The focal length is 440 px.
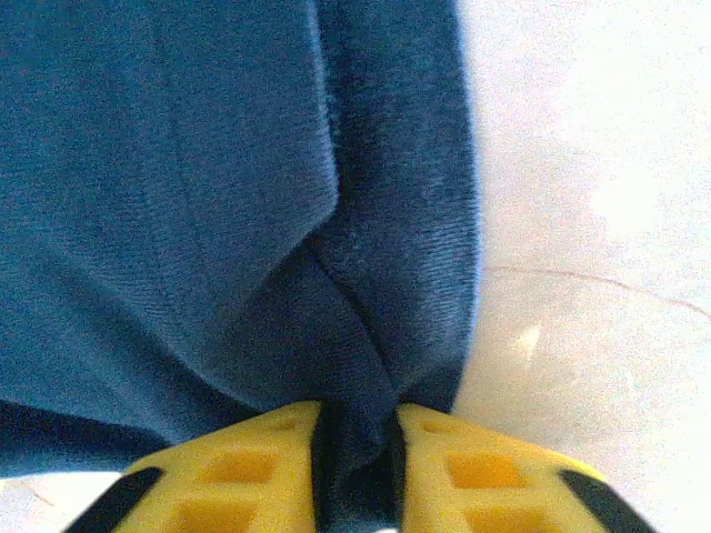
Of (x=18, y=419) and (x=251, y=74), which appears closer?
(x=251, y=74)

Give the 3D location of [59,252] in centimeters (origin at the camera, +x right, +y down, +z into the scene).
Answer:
(-5.9, -0.3, 8.7)

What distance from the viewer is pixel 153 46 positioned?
0.213 feet

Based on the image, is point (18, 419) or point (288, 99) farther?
point (18, 419)

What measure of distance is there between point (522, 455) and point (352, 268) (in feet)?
0.133

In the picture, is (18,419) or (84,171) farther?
(18,419)

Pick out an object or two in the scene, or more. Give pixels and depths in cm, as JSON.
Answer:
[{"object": "t-shirt", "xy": [200, 200], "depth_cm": 7.4}]

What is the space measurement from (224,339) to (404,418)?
0.039 metres

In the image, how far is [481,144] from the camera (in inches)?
2.45

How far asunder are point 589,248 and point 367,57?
4.3 cm

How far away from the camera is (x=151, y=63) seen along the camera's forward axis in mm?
66

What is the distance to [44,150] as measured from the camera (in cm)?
7.6

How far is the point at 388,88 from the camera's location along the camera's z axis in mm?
63

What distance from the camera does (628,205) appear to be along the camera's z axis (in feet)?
0.202

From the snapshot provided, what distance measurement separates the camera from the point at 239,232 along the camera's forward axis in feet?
0.246

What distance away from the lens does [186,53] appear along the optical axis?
0.212 ft

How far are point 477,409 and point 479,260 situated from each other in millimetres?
34

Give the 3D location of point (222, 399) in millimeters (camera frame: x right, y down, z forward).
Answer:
(-30, 31, 100)
